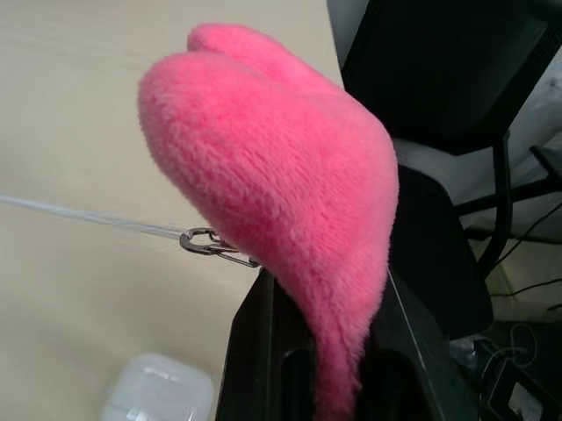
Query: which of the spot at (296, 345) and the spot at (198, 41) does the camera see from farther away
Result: the spot at (198, 41)
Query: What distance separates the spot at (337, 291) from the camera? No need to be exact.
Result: approximately 2 inches
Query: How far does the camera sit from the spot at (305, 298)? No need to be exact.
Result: approximately 2 inches
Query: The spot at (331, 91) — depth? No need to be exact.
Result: approximately 3 inches
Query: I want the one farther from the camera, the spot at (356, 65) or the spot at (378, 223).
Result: the spot at (356, 65)
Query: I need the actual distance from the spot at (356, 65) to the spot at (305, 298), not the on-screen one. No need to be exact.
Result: approximately 33 inches
